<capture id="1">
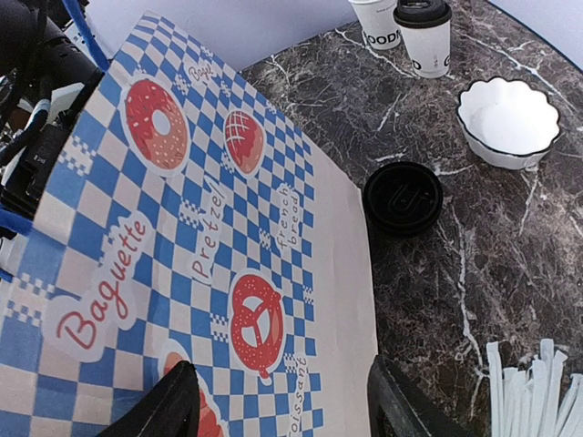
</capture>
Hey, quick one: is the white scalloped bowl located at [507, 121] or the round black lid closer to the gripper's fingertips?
The round black lid
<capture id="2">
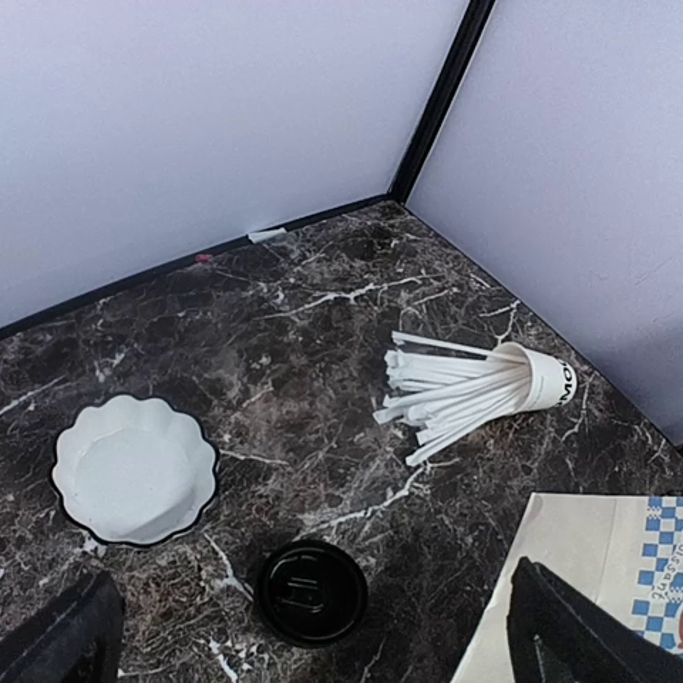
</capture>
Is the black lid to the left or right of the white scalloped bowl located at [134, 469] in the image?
Right
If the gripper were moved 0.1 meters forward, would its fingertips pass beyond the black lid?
Nope
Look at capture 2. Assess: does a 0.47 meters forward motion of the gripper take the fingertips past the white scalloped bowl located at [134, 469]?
Yep
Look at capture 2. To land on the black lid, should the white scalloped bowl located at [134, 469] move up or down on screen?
Down
